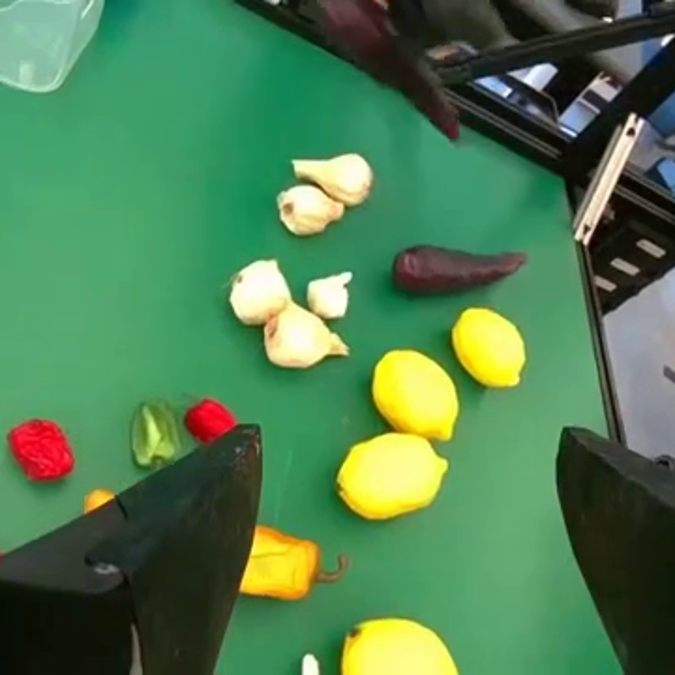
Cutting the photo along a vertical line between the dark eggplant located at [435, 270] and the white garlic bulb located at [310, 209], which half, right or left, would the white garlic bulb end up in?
Left
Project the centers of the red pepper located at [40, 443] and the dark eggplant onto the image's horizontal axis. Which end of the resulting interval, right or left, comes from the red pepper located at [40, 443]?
Left
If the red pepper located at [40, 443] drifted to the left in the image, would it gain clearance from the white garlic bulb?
Yes
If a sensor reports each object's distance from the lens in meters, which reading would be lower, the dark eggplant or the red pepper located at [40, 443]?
The red pepper
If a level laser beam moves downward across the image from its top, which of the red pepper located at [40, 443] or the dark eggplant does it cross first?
The dark eggplant
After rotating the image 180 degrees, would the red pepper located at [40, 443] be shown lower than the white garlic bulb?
No
